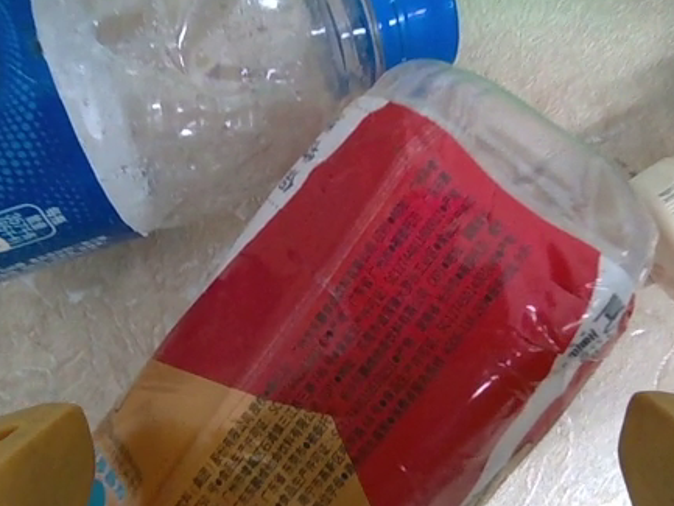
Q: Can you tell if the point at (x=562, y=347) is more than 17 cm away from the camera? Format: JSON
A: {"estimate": false}
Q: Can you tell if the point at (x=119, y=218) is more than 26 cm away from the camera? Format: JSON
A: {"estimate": false}
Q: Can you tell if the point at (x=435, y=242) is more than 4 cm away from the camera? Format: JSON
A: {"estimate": true}
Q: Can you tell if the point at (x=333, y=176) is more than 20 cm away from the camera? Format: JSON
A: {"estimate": false}
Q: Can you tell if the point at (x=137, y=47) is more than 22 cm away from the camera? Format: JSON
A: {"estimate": false}
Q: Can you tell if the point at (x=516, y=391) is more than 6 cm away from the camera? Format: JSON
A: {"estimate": true}
